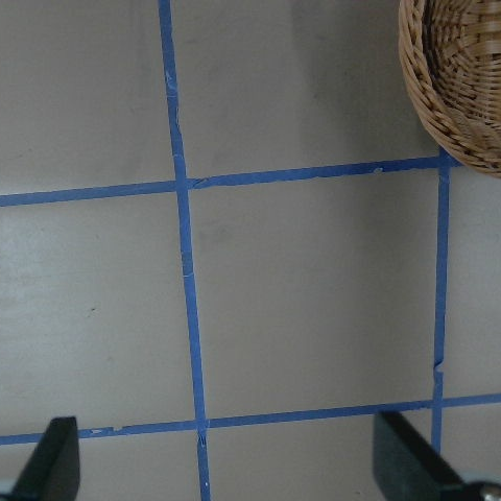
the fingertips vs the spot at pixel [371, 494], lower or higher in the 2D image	Higher.
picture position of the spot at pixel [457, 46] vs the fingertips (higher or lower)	Higher.
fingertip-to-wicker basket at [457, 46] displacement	21.2 cm to the right, 19.9 cm up, 26.5 cm forward.
